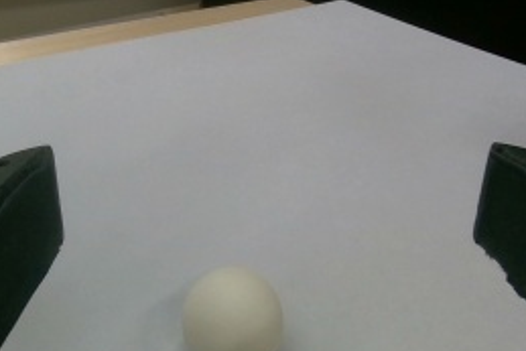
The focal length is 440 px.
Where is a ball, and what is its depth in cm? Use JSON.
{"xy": [234, 319], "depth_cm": 16.0}
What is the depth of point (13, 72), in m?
0.371
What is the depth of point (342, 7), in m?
0.614
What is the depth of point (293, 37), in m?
0.499
